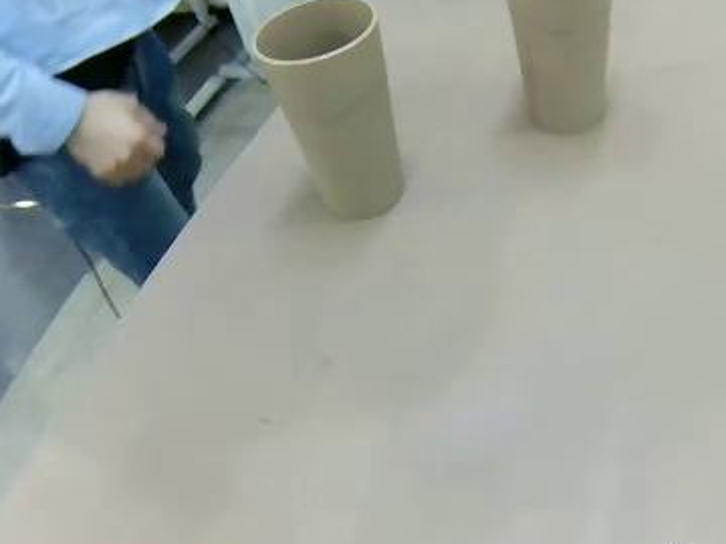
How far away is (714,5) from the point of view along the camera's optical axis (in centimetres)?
69.3

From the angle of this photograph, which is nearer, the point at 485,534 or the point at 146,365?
the point at 485,534

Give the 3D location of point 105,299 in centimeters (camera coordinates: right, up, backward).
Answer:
(-71.3, -6.4, -194.8)

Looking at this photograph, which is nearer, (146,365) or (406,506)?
(406,506)

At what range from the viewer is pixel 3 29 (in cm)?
67.1

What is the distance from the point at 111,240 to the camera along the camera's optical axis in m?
0.923

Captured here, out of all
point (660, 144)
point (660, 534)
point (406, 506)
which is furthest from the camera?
point (660, 144)

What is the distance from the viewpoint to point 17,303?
203.2cm

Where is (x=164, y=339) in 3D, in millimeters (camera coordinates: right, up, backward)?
(-154, -50, -551)

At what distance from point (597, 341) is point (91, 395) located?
1.226ft

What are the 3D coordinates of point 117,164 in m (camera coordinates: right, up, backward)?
(-0.256, 0.117, -0.735)

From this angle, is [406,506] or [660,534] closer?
[660,534]

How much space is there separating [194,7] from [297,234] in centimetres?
240.9

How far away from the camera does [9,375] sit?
72.97 inches

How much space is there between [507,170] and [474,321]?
0.152 meters

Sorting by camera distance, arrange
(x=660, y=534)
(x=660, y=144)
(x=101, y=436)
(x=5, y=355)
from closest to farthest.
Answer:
(x=660, y=534) < (x=101, y=436) < (x=660, y=144) < (x=5, y=355)

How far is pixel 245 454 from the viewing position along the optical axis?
46.9 cm

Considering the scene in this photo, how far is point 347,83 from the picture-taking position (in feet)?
1.574

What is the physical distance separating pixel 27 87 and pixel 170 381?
1.174ft

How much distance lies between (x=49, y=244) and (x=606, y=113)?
197.2cm

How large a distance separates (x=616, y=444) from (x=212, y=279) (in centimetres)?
33.5

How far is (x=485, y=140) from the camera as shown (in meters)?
0.617

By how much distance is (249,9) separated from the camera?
230.8 centimetres
